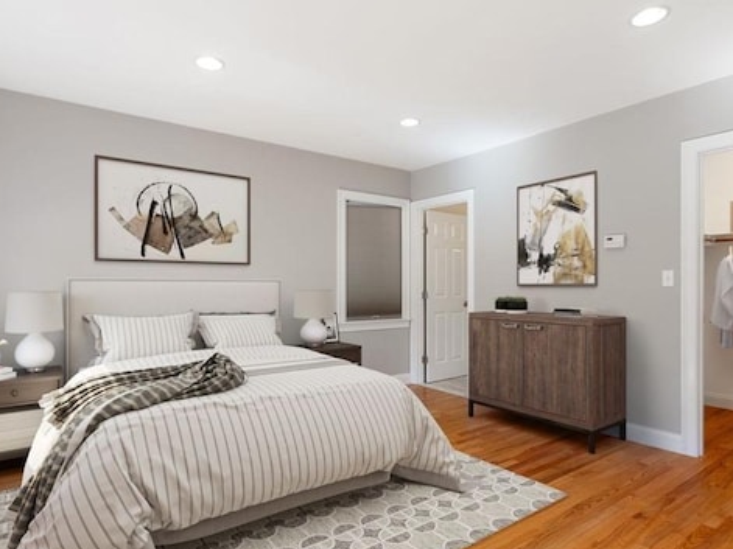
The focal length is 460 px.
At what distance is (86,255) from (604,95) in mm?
3914

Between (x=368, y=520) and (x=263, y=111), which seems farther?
(x=263, y=111)

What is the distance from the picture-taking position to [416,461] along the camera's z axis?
2.51m

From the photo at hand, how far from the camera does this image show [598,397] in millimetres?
3162

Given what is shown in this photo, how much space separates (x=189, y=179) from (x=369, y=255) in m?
2.00

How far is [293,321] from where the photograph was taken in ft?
14.4

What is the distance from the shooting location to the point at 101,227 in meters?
3.51

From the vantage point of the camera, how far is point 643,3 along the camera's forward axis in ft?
7.35

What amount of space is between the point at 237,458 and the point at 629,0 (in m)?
2.72

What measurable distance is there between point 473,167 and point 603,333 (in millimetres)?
2163

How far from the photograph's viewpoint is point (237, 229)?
13.5 feet

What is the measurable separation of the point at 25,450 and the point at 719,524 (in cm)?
384

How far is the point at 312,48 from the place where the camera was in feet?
8.67

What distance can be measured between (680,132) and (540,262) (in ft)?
4.41

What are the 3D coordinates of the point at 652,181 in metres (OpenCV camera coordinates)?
(2.03, -0.66, 3.33)

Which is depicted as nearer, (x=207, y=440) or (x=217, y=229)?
(x=207, y=440)

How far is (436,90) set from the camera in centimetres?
322

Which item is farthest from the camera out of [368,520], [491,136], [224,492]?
[491,136]

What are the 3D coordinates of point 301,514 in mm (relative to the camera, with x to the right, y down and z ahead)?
(-327, 1200, 2251)

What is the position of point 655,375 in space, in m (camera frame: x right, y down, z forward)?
(2.06, 0.73, 3.28)

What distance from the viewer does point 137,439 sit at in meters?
1.74

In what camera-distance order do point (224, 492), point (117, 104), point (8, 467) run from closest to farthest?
point (224, 492), point (8, 467), point (117, 104)

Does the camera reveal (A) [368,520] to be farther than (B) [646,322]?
No
